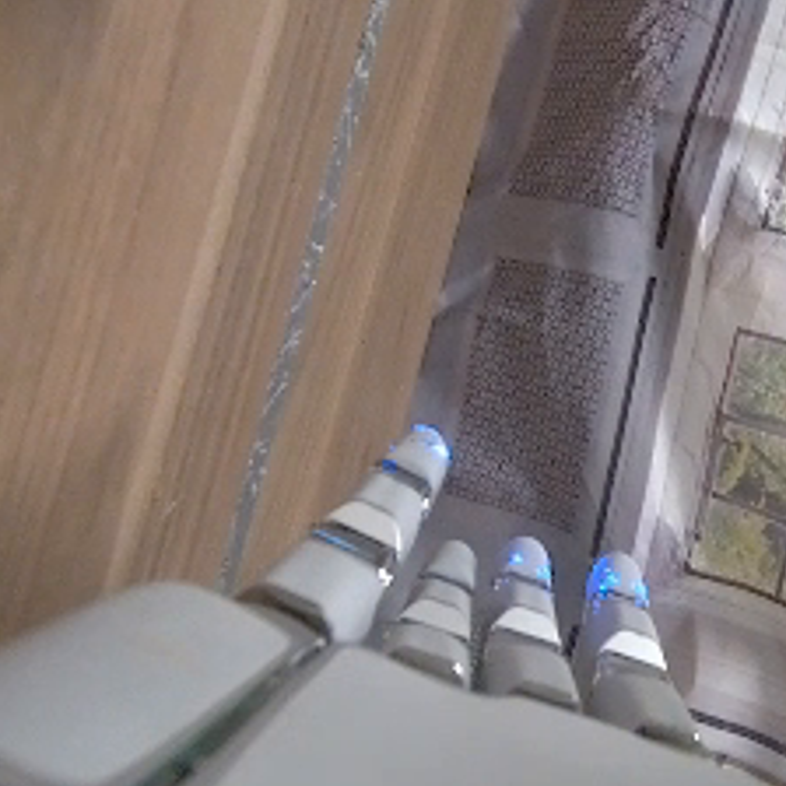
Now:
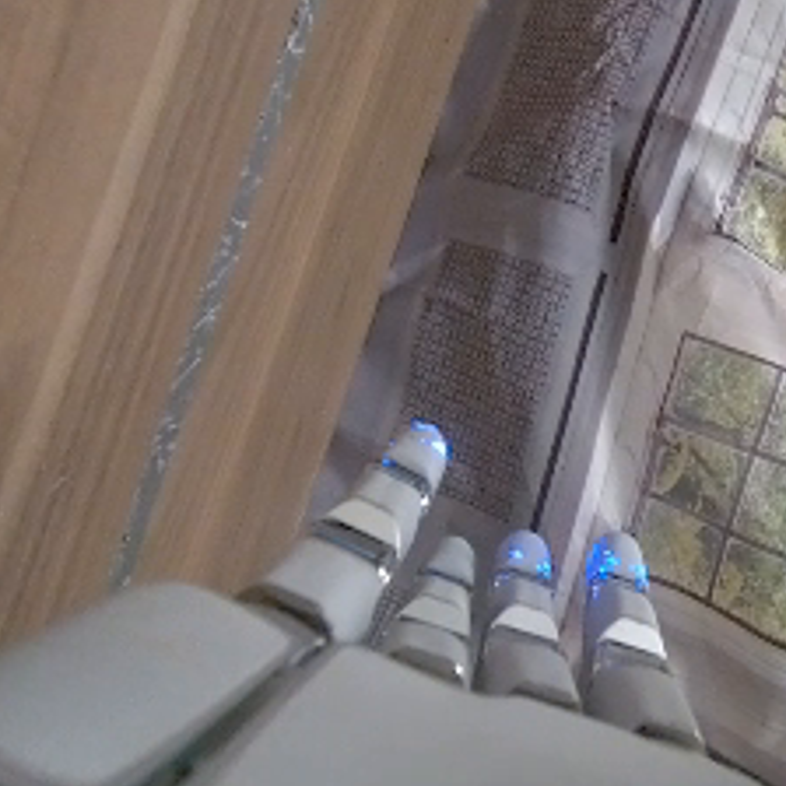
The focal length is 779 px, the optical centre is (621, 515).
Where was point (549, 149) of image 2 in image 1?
[591, 159]
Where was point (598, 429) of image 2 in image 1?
[655, 432]
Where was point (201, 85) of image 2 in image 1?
[285, 110]
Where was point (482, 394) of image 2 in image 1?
[538, 407]
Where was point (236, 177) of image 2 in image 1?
[314, 200]
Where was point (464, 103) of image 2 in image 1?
[504, 123]
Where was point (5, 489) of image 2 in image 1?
[126, 513]
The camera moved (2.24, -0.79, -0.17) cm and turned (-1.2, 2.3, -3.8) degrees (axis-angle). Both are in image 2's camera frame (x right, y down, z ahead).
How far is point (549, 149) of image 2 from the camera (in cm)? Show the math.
In image 1: (591, 159)
Lens distortion: small, but non-square pixels can throw off triangulation
Estimated depth ~ 52.6 cm
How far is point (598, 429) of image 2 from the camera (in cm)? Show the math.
In image 1: (655, 432)
Lens distortion: small
Without the rotation = (655, 432) rotated by (1.2, -2.3, 3.8) degrees = (630, 417)
Shift in x = 630 - 598 = 32 px
Pixels from centre = 630 - 621 = 9 px
Depth = (focal length * move right - pixels from centre * move ahead) / shift = (779 * 2.24 - 9 * (-0.17)) / 32 = (1744.96 - (-1.53)) / 32 = 1746.49 / 32 = 54.6 cm
